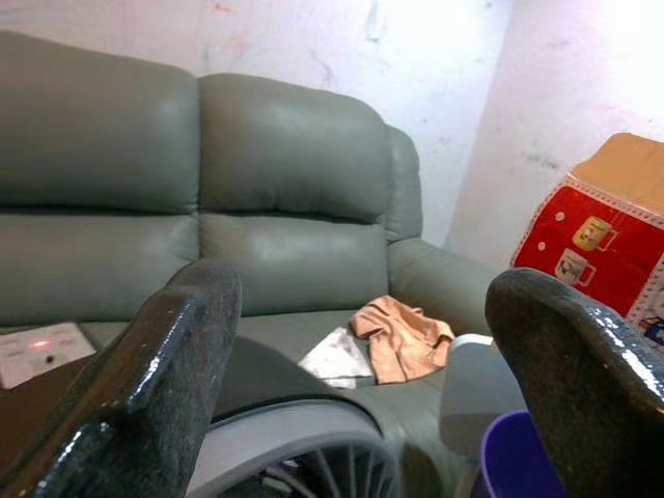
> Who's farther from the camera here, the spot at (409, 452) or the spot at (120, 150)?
the spot at (120, 150)
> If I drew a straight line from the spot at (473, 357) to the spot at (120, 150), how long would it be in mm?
Somewhere around 794 mm.
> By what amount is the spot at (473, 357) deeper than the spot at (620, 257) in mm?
Just about 402 mm.
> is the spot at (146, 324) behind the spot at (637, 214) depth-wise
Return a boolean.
false
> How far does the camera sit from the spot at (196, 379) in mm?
Around 73 mm.
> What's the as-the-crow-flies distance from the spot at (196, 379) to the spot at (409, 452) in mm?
I'd say 710 mm.
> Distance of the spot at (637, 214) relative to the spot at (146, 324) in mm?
It comes to 251 mm.
